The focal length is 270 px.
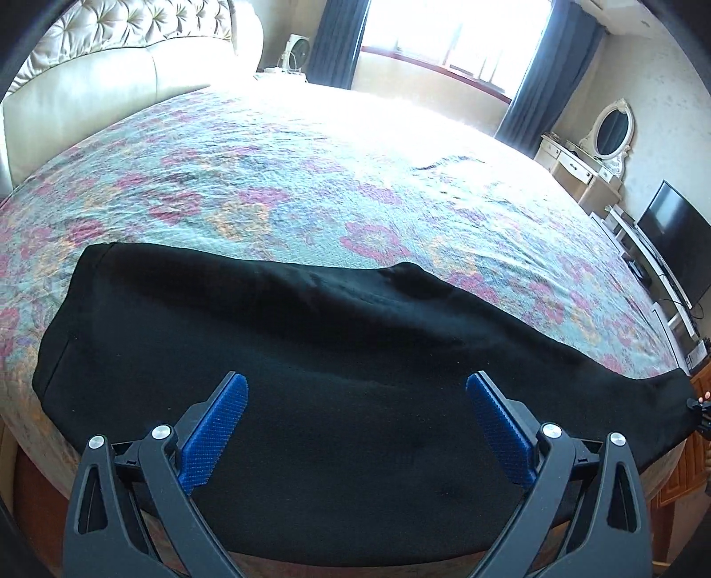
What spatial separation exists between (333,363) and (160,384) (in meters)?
0.12

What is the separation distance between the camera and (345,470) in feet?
0.45

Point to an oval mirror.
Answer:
(609, 133)

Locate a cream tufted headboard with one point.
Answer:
(111,66)

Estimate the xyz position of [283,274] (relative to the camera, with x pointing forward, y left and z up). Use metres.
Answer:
(0.190, 0.051, 0.017)

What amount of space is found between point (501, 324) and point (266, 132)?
21.46 inches

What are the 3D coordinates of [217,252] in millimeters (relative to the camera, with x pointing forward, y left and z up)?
(232, 131, 43)

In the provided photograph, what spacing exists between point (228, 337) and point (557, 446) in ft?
0.62

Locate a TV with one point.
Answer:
(675, 240)

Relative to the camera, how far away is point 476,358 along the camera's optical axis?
0.693 feet

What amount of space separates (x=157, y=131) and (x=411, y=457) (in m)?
0.74

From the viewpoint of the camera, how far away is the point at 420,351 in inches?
7.77

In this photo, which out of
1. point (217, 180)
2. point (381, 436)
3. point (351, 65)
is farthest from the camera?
point (351, 65)

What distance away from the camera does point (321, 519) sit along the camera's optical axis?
0.371ft

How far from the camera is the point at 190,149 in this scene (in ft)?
1.22

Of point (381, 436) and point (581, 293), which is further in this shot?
point (581, 293)

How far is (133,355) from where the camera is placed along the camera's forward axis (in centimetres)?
13.4

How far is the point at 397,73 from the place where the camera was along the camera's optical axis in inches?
83.06

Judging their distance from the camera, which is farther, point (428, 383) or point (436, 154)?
point (436, 154)

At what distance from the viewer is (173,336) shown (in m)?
0.16

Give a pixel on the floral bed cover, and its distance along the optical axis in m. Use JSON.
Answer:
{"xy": [310, 177], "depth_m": 0.366}
